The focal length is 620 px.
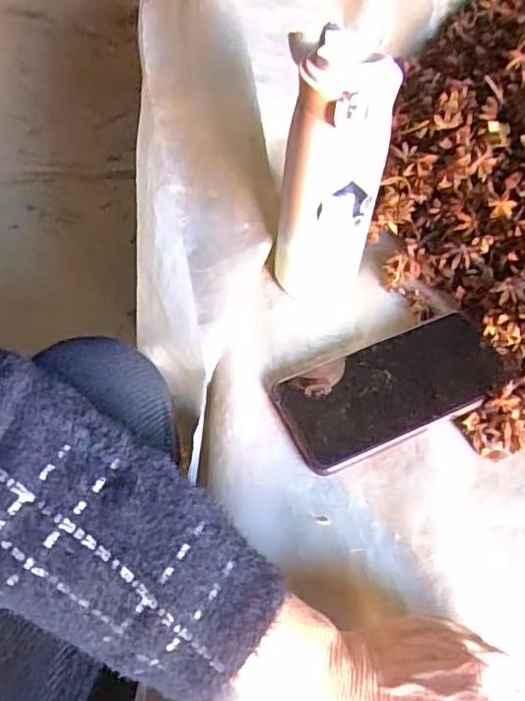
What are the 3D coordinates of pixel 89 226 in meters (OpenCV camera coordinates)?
(-0.348, -0.249, 1.239)

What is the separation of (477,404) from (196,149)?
312mm

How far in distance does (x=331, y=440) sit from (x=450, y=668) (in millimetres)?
174

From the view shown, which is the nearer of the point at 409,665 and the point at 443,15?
the point at 409,665

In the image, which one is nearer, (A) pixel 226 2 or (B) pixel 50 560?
(B) pixel 50 560

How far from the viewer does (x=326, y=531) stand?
15.07 inches

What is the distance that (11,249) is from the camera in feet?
3.861

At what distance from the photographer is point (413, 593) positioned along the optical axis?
35.9 cm

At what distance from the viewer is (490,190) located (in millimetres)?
503

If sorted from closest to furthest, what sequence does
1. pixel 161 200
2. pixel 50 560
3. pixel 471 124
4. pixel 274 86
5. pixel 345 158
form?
1. pixel 50 560
2. pixel 345 158
3. pixel 161 200
4. pixel 471 124
5. pixel 274 86

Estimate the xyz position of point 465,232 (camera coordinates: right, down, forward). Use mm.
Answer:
(166, -97, 506)

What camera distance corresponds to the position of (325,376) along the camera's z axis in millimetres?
625

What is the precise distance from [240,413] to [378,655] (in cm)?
18.3

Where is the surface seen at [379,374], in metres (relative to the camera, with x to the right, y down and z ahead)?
(0.085, 0.017, 0.447)

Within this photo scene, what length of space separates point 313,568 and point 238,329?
0.179 metres

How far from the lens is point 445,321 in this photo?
476mm

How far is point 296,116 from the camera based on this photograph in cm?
40.2

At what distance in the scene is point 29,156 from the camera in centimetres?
128.9

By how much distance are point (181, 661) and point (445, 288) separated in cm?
35.7

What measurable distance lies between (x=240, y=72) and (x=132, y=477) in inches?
14.23

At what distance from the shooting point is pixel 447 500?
0.397 metres

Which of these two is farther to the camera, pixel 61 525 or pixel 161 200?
pixel 161 200

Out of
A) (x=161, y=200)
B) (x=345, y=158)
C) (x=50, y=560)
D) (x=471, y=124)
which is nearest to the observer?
(x=50, y=560)
